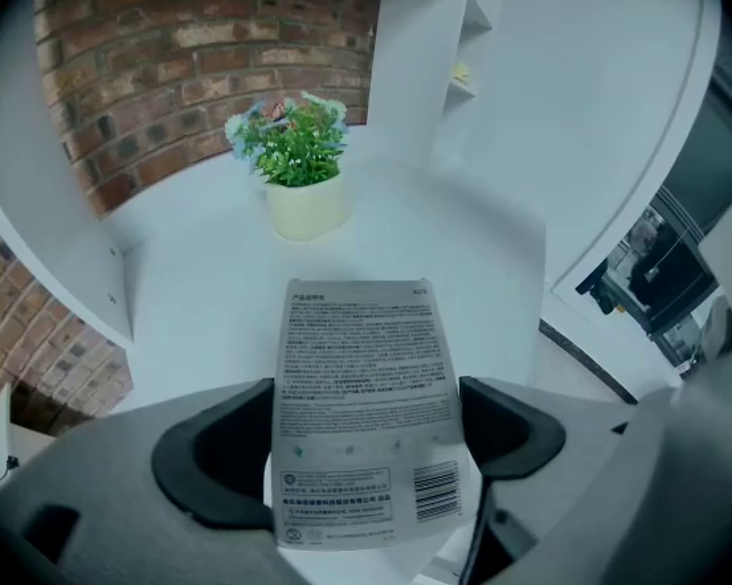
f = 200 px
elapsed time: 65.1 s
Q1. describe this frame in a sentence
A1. A gripper holds a flat printed packet with a barcode over a white surface, with a potted flower plant and a brick wall behind it.

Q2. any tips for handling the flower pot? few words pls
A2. Grip the pot, not the flowers.

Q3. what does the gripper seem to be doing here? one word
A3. Holding

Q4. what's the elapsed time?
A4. The elapsed time is 65.1 s.

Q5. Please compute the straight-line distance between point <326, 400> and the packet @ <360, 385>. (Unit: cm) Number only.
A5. 1.8

